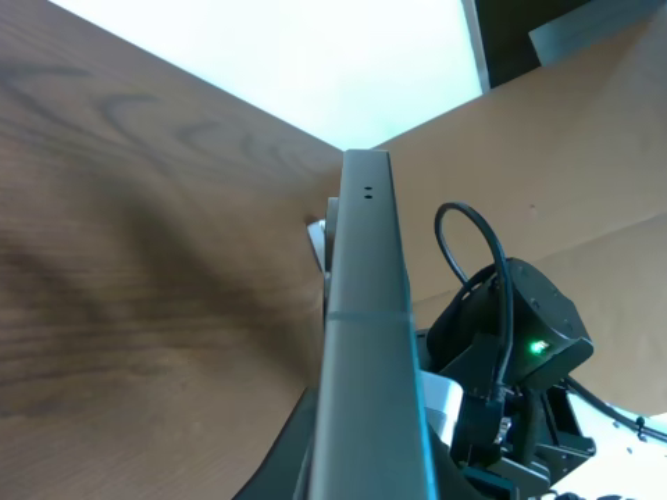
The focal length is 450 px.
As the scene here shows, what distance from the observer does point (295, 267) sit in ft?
2.226

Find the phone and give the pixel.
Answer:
[368, 320]

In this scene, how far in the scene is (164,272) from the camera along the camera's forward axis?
0.439 meters

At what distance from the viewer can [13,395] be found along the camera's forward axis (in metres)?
0.286

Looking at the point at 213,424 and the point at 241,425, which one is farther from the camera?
the point at 241,425

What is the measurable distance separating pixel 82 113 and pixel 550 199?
35.82 inches

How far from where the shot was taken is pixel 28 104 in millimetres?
377

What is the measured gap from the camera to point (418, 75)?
2.829 feet

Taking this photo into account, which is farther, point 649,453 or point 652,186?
point 652,186

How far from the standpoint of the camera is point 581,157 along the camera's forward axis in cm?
95.4

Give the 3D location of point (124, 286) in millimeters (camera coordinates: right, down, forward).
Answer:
(-173, 31, 391)

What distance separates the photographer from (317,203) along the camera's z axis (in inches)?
33.69

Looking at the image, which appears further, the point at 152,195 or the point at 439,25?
the point at 439,25

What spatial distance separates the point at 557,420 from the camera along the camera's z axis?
0.288m

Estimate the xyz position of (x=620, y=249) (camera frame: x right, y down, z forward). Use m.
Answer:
(0.619, -0.002, 0.919)

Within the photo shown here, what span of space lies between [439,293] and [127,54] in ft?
2.678

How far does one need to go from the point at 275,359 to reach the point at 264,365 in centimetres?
2.6

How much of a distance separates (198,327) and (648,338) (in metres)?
0.919
